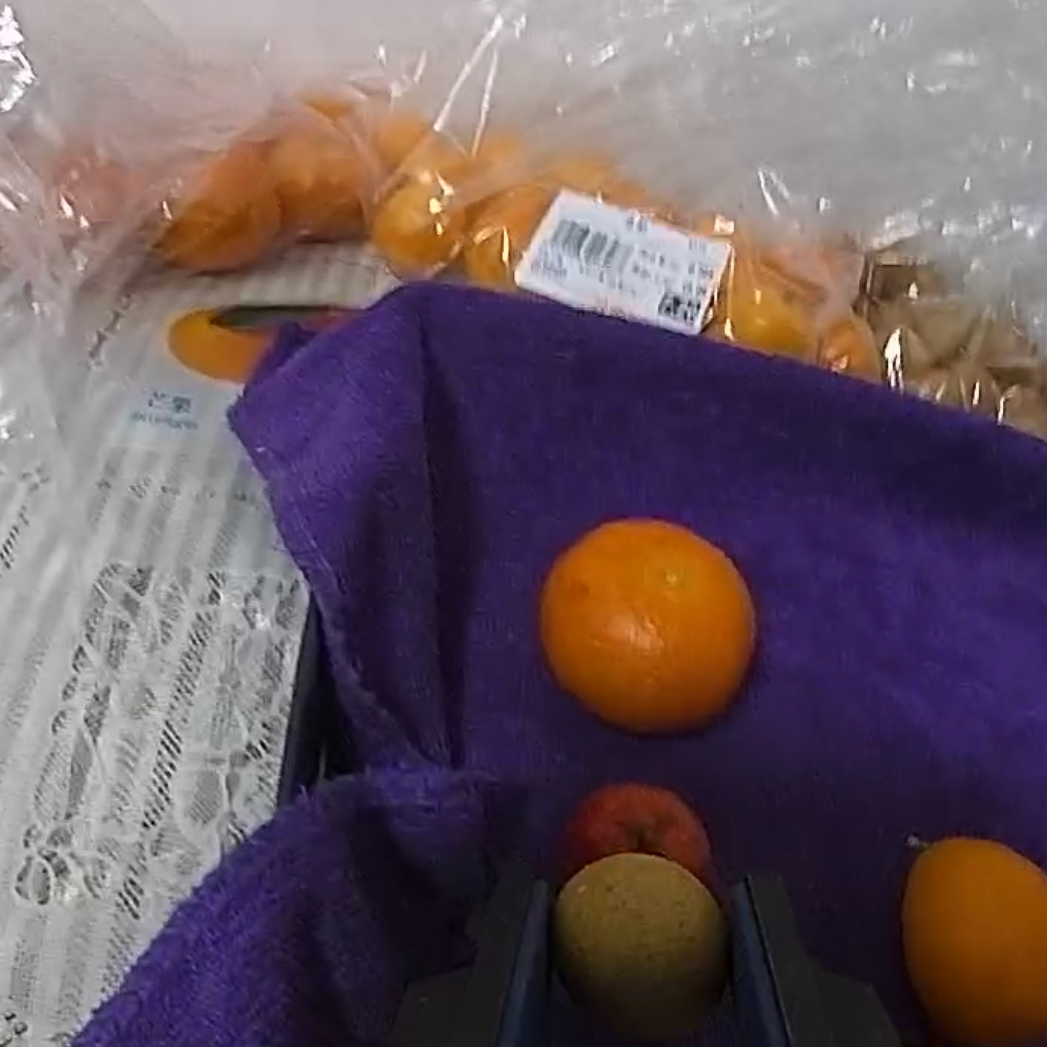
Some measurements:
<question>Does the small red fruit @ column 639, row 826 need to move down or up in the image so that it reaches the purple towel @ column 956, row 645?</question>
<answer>up</answer>
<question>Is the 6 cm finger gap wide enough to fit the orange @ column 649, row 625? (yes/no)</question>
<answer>yes</answer>
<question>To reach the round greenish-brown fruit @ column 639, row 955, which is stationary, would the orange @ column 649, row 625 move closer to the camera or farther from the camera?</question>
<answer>closer</answer>
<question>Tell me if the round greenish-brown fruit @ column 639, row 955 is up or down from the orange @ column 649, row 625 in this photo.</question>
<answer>down</answer>
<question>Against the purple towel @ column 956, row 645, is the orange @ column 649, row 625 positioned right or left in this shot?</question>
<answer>left</answer>
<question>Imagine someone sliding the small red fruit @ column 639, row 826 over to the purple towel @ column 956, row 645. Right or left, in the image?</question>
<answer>right</answer>
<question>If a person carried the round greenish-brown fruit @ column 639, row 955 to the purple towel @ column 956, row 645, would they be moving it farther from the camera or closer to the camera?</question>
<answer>farther</answer>
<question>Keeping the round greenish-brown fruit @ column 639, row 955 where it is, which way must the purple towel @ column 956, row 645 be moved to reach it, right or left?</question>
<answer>left</answer>
